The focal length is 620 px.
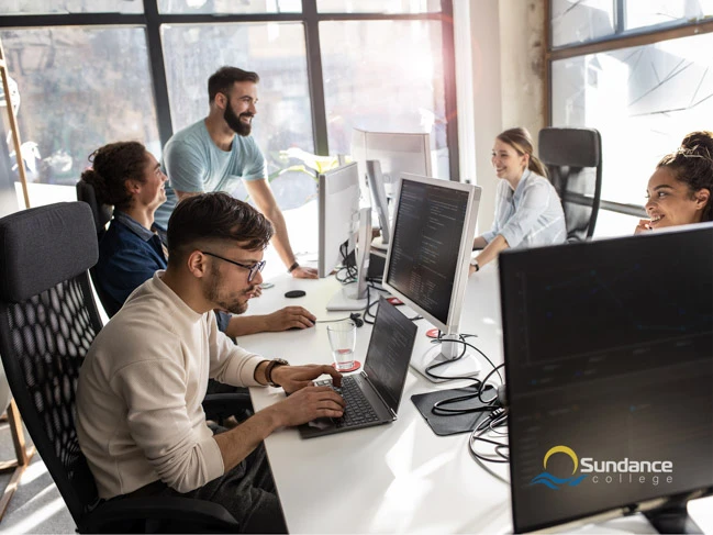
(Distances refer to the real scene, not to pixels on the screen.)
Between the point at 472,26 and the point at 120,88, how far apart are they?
2.31 m

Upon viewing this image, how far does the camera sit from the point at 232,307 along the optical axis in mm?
1470

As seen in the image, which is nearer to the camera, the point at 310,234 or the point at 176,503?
the point at 176,503

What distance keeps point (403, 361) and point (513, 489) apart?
2.03 ft

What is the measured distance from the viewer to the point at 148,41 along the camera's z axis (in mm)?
3770

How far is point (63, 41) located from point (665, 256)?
149 inches

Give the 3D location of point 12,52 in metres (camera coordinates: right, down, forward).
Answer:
(-1.99, -1.24, 3.56)

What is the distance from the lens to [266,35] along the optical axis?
13.2 ft

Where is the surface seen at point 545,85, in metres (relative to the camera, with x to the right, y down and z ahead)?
(1.29, -1.24, 4.19)

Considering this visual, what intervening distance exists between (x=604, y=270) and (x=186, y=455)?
91 centimetres

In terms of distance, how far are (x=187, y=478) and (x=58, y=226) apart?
0.62 m

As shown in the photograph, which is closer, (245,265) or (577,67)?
(245,265)

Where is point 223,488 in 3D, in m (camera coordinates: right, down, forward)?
(-0.30, 0.50, 1.40)

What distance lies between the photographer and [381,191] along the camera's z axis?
2488 mm

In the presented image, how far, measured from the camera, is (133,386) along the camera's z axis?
4.06 feet

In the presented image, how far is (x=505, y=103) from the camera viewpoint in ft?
13.8

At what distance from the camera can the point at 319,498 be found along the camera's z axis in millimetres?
1120

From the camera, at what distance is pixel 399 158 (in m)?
2.70

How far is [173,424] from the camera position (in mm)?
1246

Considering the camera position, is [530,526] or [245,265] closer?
[530,526]

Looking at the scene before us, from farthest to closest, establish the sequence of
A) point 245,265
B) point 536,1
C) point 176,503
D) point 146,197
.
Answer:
1. point 536,1
2. point 146,197
3. point 245,265
4. point 176,503

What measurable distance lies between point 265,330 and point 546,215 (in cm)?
157

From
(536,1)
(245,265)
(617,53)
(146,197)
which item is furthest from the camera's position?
(536,1)
